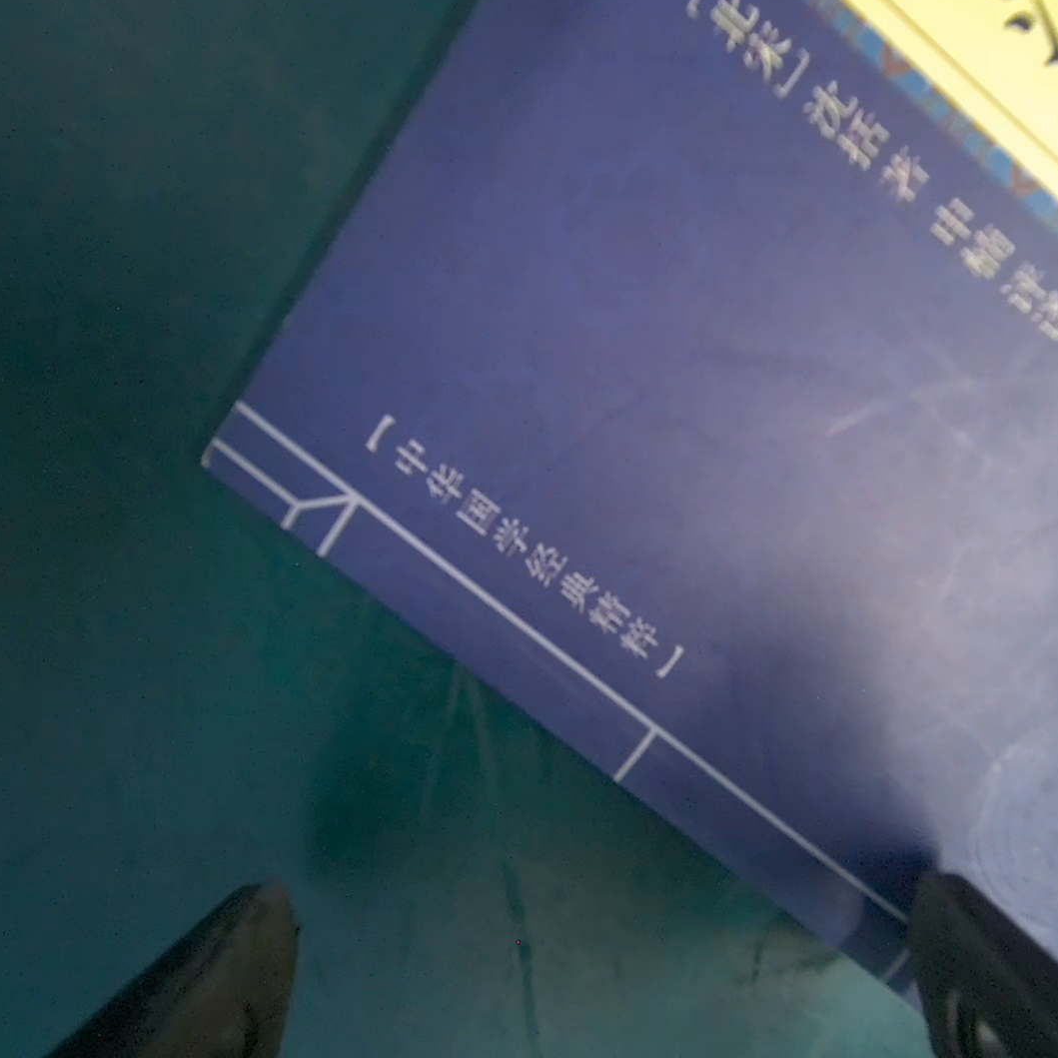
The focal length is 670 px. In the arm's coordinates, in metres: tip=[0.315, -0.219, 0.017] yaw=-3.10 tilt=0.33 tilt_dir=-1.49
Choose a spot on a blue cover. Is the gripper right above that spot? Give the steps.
Blue cover: at (927, 585)
Spot straight below the gripper: (609, 825)
Gap right in the image ~ 0.043 m
Gap up in the image ~ 0.036 m
Image right, in the arm's axes = (cos(yaw), sin(yaw)) = (cos(-3.10), sin(-3.10)) = (-0.999, -0.042)
Image up, in the arm's axes = (-sin(yaw), cos(yaw)) = (0.042, -0.999)
Move = gap right * image right + gap up * image up = 0.043 * (-0.999, -0.042) + 0.036 * (0.042, -0.999) = (-0.041, -0.038) m
Target = tip + move = (0.315, -0.219) + (-0.041, -0.038) = (0.274, -0.257) m
Distance to move = sqrt((-0.041)**2 + (-0.038)**2) = 0.056 m
Lined up (within 0.02 m)? 0.056 >= 0.02, so no
